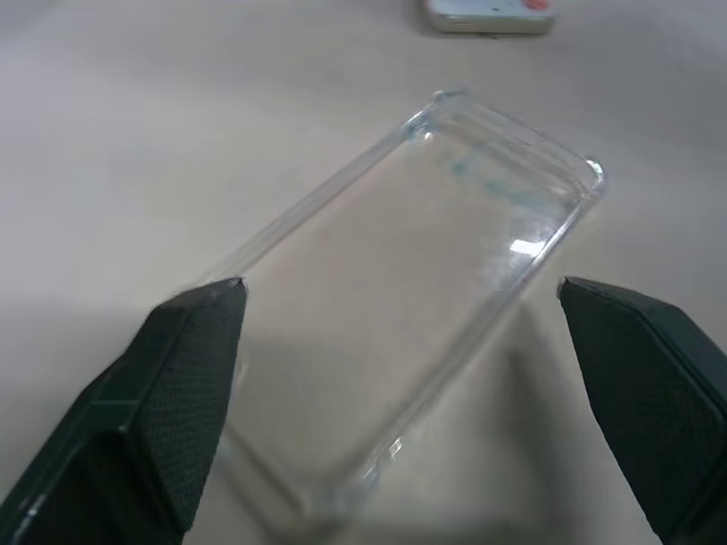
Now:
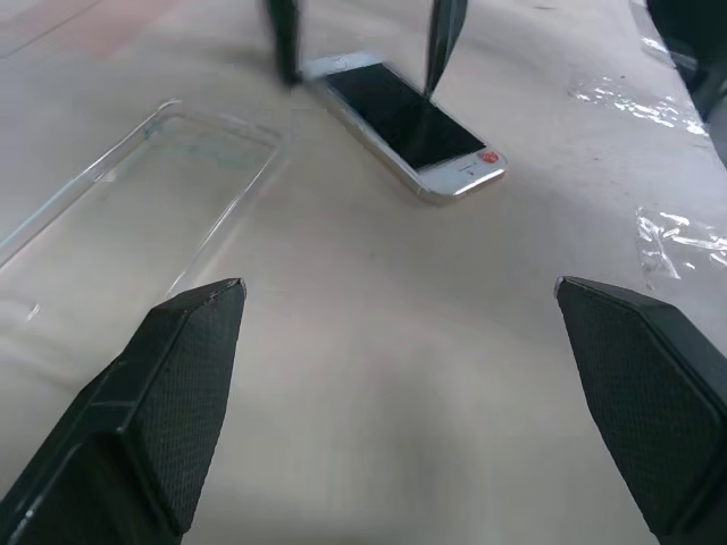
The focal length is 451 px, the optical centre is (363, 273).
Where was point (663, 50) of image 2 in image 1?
out of view
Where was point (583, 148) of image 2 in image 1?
out of view
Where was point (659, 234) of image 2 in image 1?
out of view
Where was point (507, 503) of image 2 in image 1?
hidden
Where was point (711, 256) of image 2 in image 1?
out of view
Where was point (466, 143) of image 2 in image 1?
out of view
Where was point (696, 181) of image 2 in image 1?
out of view
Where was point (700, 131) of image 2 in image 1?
out of view
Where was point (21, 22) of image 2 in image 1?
out of view
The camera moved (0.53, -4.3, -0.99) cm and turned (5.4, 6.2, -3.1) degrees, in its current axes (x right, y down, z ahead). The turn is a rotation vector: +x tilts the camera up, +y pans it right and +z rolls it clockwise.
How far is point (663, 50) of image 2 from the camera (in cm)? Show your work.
In image 1: out of view, so can't triangulate
Depth by eye ≈ 37.6 cm
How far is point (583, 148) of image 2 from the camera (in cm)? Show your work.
In image 1: out of view, so can't triangulate
Depth by eye ≈ 25.1 cm
